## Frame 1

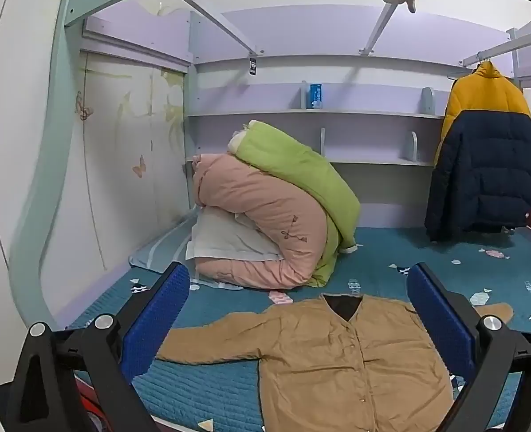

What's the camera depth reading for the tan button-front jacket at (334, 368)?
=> Roughly 0.575 m.
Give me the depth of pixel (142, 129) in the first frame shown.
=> The camera is 1.064 m from pixel (142, 129) in the first frame shown.
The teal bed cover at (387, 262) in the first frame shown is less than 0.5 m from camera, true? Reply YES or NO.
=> NO
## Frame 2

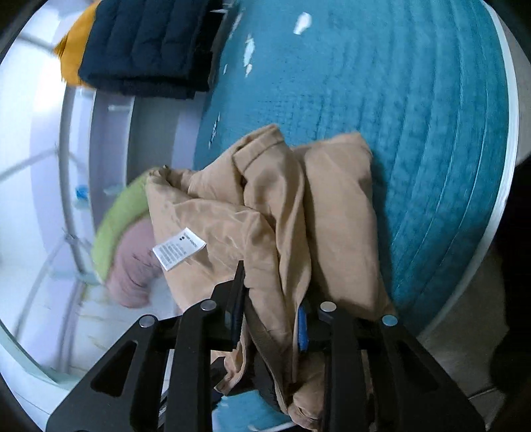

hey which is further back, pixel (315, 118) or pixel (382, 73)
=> My answer is pixel (315, 118).
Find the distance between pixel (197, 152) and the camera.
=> 0.978 m.
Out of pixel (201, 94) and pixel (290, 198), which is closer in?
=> Should be pixel (290, 198).
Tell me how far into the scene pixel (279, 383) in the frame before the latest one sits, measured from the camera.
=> Pixel (279, 383) in the frame before the latest one sits about 0.550 m away.
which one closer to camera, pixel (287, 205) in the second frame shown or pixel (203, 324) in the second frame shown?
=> pixel (203, 324) in the second frame shown
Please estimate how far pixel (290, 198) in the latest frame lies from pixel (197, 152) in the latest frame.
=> Somewhere around 0.994 m.
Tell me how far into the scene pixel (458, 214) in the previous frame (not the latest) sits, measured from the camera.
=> Somewhere near 0.977 m.
